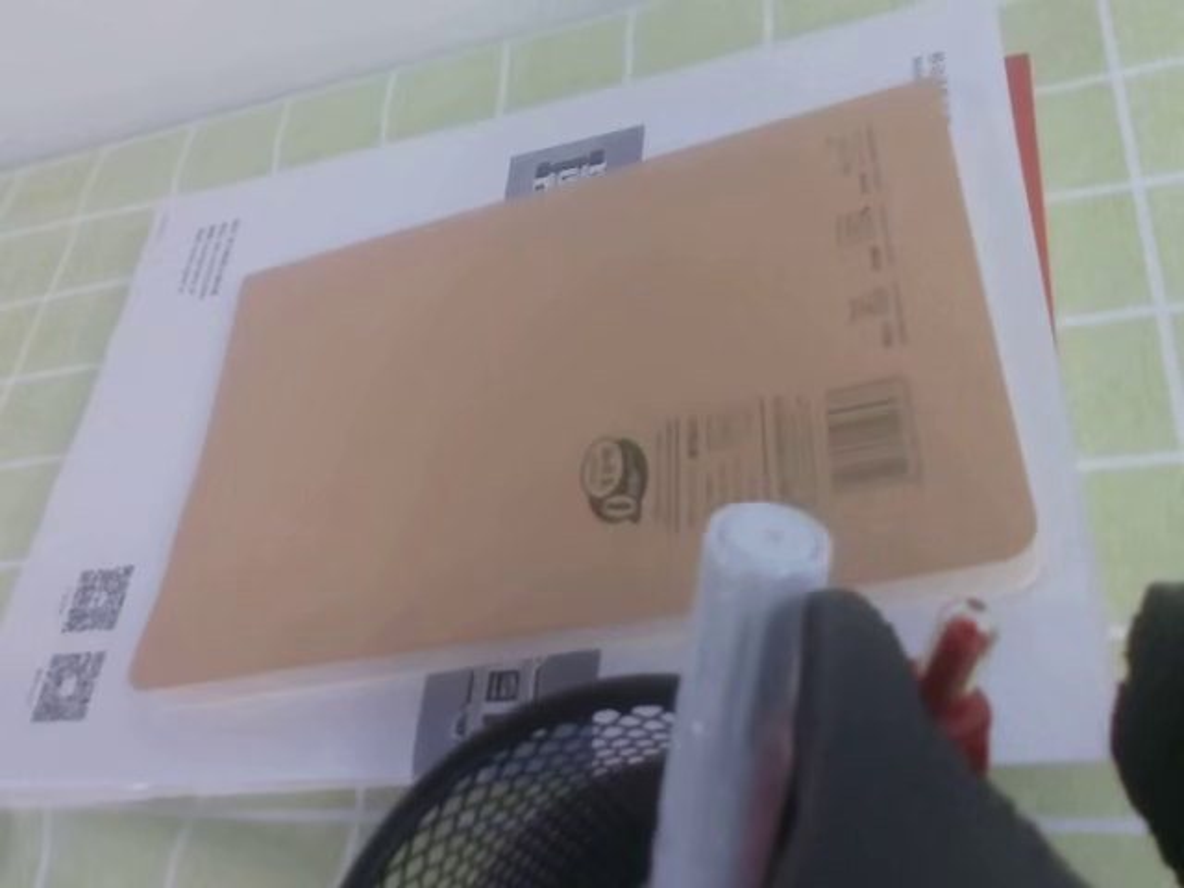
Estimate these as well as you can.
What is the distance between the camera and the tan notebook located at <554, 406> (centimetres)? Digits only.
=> 28.1
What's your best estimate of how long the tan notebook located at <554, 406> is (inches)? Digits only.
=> 8.4
